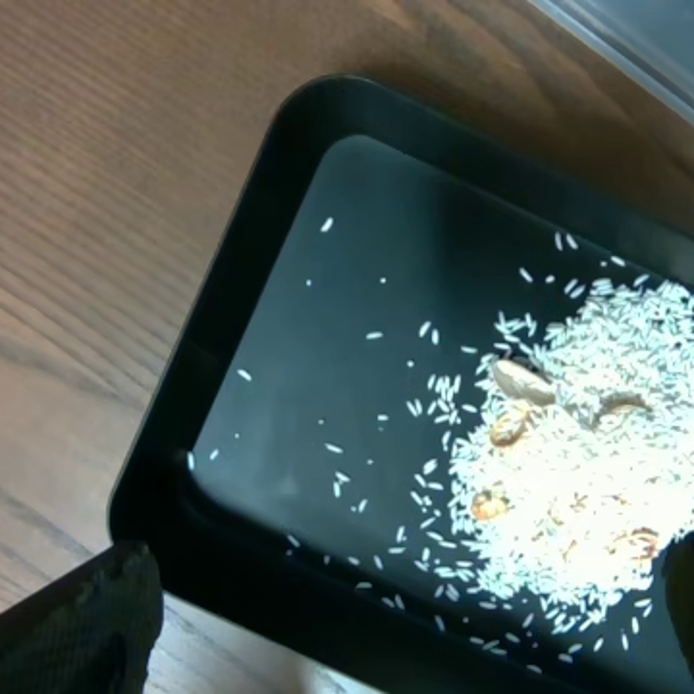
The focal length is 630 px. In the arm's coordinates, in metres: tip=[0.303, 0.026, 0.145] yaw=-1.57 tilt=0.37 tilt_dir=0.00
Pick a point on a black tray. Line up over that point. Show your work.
Black tray: at (448, 211)
Spot straight below the gripper: (406, 401)
Gap right in the image ~ 0.016 m
Gap up in the image ~ 0.074 m
Image right, in the arm's axes = (cos(yaw), sin(yaw)) = (cos(-1.57), sin(-1.57)) = (0.001, -1.000)
Image up, in the arm's axes = (-sin(yaw), cos(yaw)) = (1.000, 0.001)
Move = gap right * image right + gap up * image up = 0.016 * (0.001, -1.000) + 0.074 * (1.000, 0.001) = (0.074, -0.016) m
Goal = tip + move = (0.303, 0.026) + (0.074, -0.016) = (0.377, 0.010) m
Distance to move = sqrt(0.074**2 + (-0.016)**2) = 0.076 m
Already lined up (within 0.02 m)? 0.076 >= 0.02, so no
